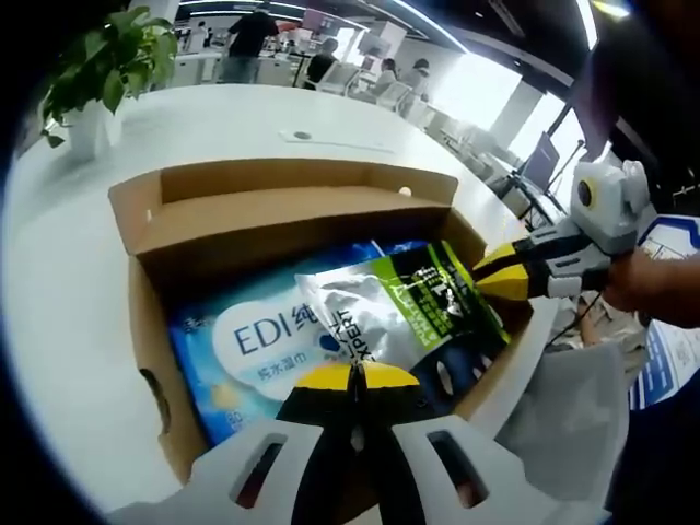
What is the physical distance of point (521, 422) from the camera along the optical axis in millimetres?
186

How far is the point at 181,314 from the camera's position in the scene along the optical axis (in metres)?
0.122

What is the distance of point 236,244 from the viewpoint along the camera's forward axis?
0.125 meters

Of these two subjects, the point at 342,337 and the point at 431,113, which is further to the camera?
the point at 431,113

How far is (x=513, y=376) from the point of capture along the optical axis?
0.774ft

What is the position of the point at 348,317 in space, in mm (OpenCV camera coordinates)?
(-6, 33, 131)

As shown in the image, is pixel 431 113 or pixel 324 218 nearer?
pixel 324 218

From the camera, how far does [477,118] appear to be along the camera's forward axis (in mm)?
3838

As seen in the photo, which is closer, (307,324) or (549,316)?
(307,324)

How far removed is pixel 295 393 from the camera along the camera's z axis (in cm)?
7.8

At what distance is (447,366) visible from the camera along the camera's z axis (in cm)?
13.6

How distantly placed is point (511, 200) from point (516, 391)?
2.064 metres

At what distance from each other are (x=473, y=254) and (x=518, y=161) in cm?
490.9

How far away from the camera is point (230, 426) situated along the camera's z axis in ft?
0.310

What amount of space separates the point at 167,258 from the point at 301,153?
0.342m

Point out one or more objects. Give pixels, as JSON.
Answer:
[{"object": "round white table", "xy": [66, 317]}, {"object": "open brown cardboard shoe box", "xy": [273, 213]}]

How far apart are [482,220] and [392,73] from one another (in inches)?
115.71

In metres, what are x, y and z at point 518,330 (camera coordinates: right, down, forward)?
(0.152, 0.066, 0.173)
